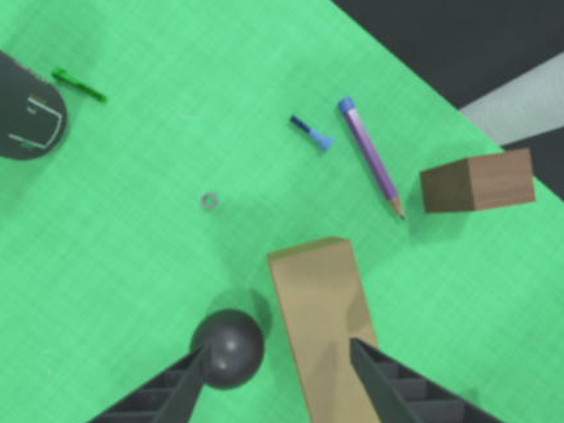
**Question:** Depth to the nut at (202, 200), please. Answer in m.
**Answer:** About 0.181 meters from the camera.

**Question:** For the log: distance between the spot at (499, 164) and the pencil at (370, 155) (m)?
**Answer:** It's about 0.066 meters.

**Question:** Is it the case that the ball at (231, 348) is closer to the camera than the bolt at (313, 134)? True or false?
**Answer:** true

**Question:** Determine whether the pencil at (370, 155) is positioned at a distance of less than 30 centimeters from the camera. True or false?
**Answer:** true

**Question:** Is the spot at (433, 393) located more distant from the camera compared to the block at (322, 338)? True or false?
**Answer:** false

